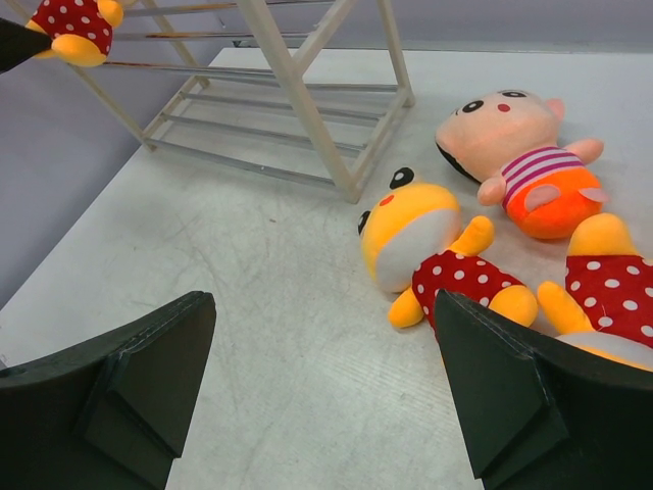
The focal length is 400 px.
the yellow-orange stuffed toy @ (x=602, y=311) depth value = 286 millimeters
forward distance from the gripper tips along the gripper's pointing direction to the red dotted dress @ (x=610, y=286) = 83 millimeters
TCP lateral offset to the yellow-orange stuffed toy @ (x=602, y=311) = Right by 203 millimeters
